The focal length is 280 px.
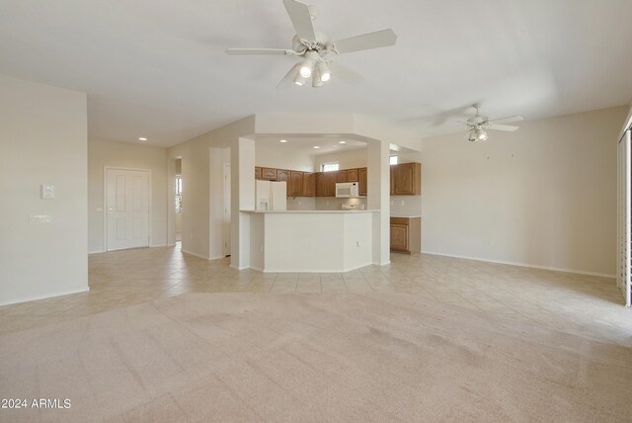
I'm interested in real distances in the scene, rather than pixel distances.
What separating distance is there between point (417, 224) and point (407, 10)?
16.8ft

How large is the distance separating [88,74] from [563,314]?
597cm

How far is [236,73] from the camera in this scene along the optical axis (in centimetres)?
326

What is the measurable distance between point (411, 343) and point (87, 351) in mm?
2643

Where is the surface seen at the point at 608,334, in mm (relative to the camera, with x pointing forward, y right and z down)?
(2588, 2687, 1128)

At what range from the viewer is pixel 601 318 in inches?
116

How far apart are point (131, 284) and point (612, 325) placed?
582 centimetres

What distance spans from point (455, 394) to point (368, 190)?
4.15 metres

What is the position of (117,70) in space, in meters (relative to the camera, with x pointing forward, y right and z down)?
(3.17, -2.24, -1.58)

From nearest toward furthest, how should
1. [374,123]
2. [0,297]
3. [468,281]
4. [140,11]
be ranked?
[140,11] < [0,297] < [468,281] < [374,123]

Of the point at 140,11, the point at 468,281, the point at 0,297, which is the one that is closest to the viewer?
the point at 140,11

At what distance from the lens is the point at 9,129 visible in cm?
331

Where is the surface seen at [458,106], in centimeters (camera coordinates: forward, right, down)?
(437, 221, -163)

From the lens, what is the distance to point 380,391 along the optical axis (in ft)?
5.88

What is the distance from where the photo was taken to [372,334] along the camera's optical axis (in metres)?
2.57

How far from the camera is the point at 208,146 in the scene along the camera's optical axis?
5965 mm

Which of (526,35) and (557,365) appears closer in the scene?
(557,365)

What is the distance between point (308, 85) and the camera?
3.61 metres

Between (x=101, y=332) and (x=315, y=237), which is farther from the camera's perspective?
(x=315, y=237)

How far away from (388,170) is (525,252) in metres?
2.97

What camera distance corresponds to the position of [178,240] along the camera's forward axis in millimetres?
9383

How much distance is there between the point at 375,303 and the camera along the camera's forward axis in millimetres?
3354

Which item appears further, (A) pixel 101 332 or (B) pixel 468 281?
(B) pixel 468 281
